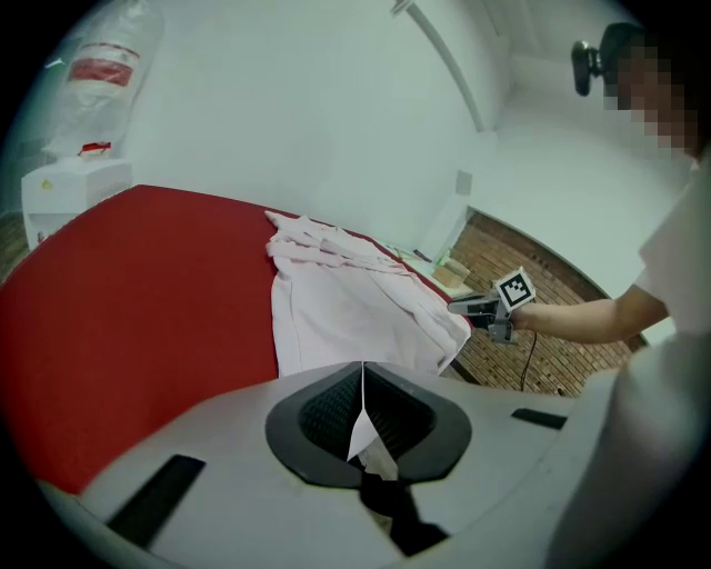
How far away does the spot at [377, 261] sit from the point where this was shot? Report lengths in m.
roughly 0.580 m
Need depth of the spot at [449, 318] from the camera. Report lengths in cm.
roughly 44.2 cm
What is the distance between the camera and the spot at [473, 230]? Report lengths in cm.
roughly 143.2 cm
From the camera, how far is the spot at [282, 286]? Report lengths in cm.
roughly 23.4 cm
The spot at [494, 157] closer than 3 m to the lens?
yes
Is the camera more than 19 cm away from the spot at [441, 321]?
yes
